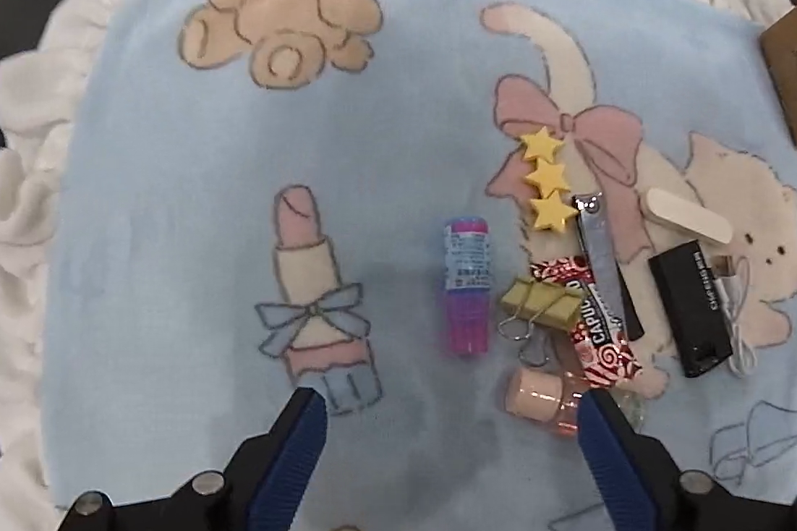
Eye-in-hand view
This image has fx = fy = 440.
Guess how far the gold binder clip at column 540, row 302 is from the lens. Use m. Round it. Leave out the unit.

0.17

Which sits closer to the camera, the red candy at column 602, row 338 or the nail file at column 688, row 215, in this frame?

red candy

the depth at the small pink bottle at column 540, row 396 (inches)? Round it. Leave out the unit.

6

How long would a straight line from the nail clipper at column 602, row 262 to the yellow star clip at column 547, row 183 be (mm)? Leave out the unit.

41

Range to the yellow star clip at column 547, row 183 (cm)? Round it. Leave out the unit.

18

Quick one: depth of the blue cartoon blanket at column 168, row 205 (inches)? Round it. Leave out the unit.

6

